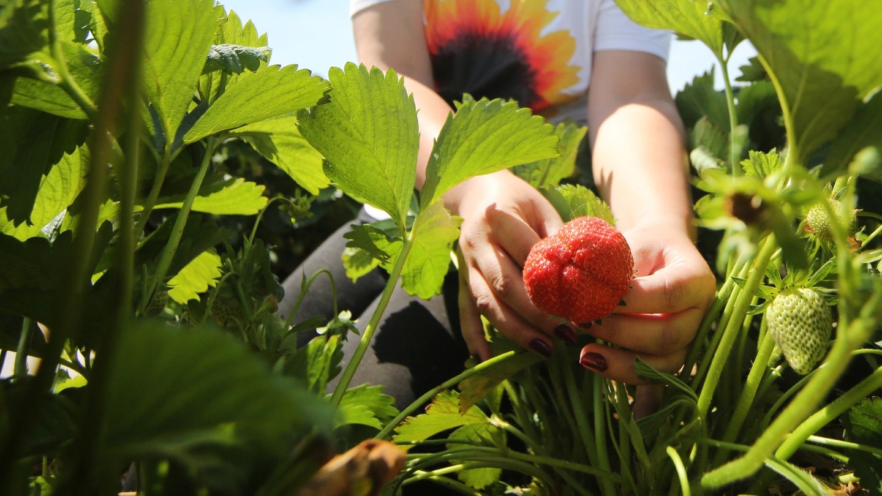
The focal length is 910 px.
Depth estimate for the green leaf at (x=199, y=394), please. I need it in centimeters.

Around 24.0 centimeters

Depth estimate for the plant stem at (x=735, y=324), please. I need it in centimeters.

Around 37.3 centimeters

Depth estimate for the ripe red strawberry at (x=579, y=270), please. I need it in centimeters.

Around 41.7 centimeters

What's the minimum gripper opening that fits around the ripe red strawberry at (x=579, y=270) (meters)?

Around 0.045 meters

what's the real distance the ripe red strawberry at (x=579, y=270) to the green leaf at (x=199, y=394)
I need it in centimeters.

Around 21.9 centimeters

